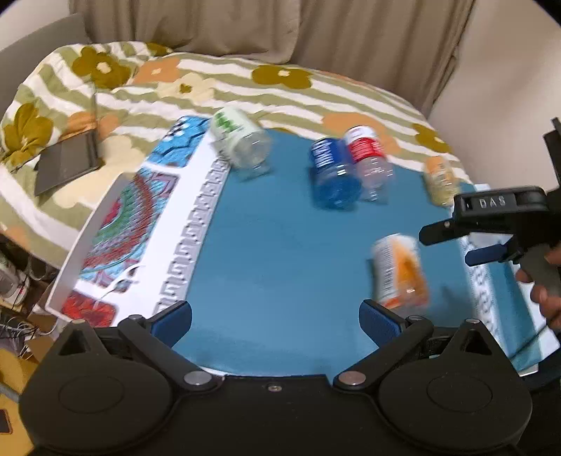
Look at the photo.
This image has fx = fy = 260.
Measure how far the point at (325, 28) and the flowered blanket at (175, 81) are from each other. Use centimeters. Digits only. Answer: 82.4
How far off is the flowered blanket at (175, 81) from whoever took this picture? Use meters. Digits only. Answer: 0.875
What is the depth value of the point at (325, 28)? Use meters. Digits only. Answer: 1.011
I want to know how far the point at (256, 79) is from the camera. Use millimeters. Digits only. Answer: 926
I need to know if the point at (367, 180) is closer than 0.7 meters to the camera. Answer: yes
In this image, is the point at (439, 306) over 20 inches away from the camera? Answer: no
